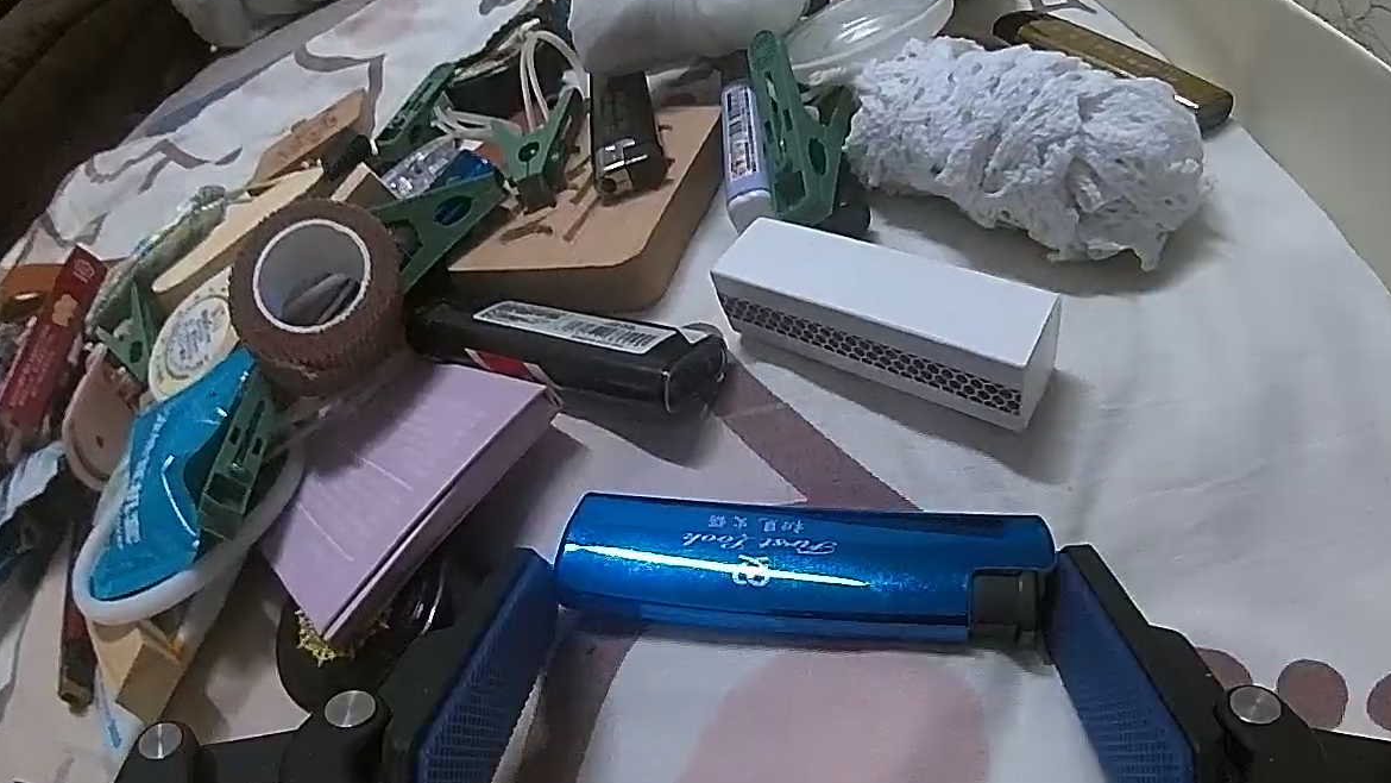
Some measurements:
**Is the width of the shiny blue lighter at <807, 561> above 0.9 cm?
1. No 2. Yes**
2. Yes

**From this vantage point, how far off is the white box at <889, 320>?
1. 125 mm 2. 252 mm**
1. 125 mm

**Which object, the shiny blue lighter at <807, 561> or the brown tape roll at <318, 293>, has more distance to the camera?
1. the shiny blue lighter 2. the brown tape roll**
2. the brown tape roll

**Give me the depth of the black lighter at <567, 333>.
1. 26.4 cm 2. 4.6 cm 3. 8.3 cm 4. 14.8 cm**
4. 14.8 cm

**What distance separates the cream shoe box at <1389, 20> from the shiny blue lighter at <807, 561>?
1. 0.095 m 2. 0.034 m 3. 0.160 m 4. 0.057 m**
3. 0.160 m

